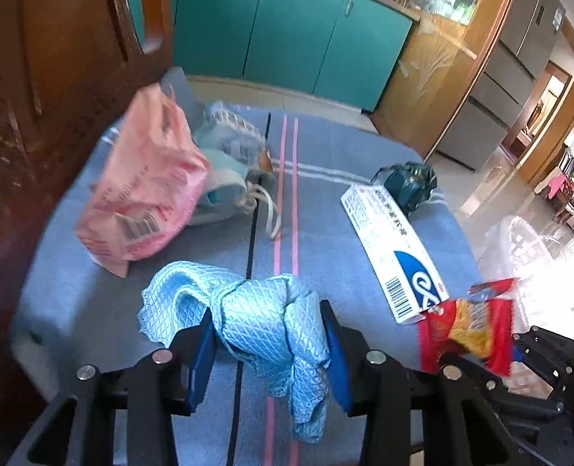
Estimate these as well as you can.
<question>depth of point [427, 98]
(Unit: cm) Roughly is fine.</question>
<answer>105 centimetres</answer>
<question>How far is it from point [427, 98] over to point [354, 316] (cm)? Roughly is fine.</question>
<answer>130 centimetres</answer>
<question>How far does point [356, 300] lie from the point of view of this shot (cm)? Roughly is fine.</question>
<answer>20 centimetres</answer>
